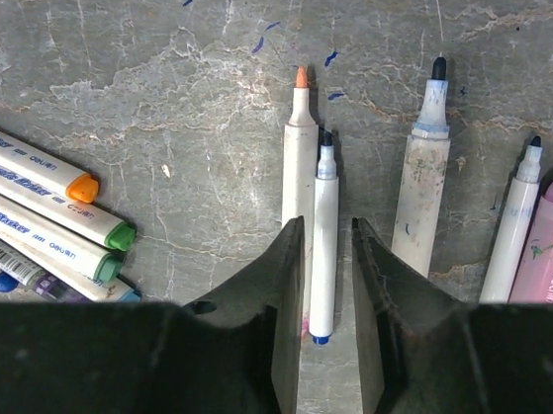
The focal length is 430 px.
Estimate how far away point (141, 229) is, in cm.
18.8
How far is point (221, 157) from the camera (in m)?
0.172
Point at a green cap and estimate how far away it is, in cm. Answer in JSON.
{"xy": [121, 235], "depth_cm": 18.1}
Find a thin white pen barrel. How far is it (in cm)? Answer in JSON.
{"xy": [426, 151], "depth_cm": 14.4}
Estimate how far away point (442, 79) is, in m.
0.144
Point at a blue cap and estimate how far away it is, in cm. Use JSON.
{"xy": [4, 285], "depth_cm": 19.9}
